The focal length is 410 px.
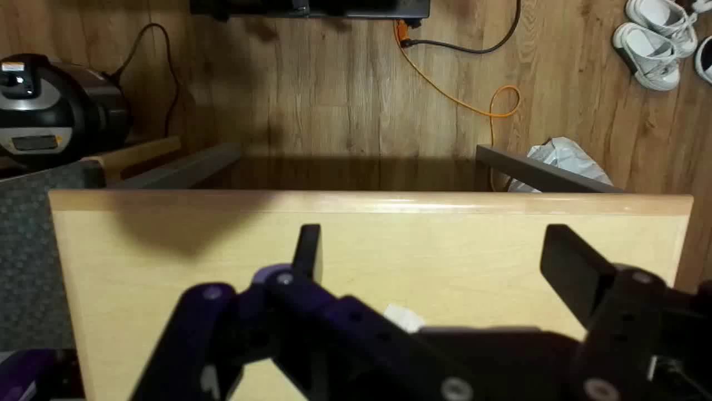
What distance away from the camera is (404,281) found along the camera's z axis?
1.961ft

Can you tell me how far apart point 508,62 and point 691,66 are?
574 millimetres

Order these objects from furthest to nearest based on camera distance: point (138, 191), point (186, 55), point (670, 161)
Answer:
1. point (670, 161)
2. point (186, 55)
3. point (138, 191)

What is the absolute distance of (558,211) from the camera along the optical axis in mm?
579

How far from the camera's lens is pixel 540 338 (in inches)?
3.73

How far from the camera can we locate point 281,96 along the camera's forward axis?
1262mm

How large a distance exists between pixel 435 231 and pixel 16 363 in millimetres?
1353

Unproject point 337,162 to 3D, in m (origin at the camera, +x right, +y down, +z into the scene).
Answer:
(-0.066, -0.127, 1.317)

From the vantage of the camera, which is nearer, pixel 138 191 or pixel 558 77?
pixel 138 191

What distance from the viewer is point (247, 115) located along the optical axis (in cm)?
127.3

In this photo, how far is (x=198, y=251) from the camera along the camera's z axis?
0.579 meters

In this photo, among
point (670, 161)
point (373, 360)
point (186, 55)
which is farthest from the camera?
point (670, 161)

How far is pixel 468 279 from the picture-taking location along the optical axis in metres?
0.601

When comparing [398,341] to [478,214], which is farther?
[478,214]

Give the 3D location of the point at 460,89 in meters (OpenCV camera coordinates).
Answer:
(0.320, -0.348, 1.273)

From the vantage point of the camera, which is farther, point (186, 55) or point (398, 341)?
point (186, 55)

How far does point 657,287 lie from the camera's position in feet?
0.366

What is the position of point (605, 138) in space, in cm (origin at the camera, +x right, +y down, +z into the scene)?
(80.1, -20.5, 132.4)

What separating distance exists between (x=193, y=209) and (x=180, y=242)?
0.054 m

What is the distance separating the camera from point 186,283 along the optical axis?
59.1 centimetres

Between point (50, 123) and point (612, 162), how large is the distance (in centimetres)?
163.5

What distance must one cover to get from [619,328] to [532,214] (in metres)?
0.527

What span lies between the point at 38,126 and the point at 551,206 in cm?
117.3
